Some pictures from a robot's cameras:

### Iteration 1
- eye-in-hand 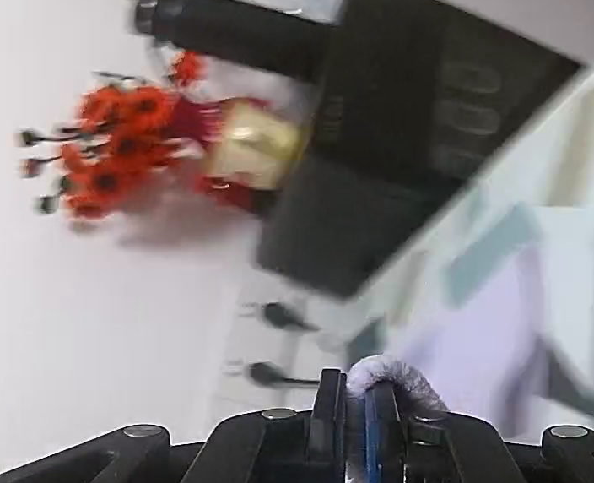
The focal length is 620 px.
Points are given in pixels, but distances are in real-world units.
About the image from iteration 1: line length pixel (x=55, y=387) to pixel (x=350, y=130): 488 mm

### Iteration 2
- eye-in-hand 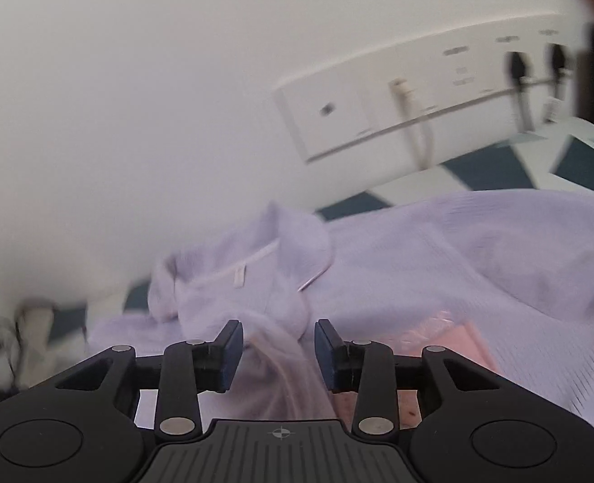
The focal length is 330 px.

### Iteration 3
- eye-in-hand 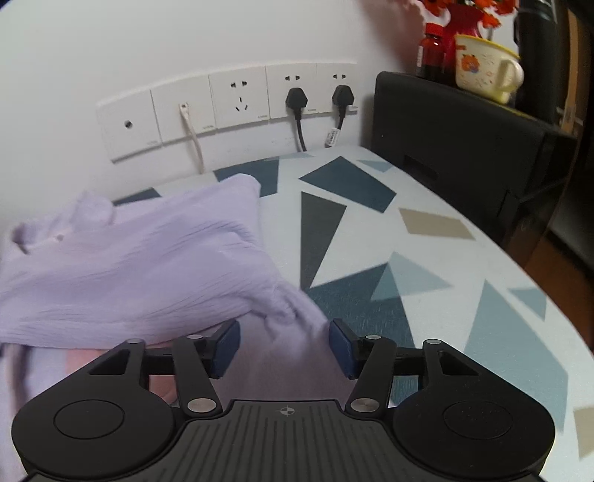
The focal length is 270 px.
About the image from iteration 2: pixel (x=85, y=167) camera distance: 328 mm
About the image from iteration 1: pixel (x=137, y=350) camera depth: 810 mm
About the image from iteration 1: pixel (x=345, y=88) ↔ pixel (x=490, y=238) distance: 273 mm
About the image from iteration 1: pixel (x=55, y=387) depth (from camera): 767 mm
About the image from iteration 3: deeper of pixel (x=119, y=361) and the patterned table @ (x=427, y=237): the patterned table @ (x=427, y=237)
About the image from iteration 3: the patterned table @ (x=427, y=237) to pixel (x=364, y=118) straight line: 309 mm
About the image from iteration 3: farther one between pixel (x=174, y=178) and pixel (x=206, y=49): pixel (x=174, y=178)
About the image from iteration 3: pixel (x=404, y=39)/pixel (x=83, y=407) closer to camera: pixel (x=83, y=407)
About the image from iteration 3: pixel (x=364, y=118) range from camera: 445 mm
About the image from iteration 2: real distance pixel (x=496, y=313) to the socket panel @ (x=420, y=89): 253 mm
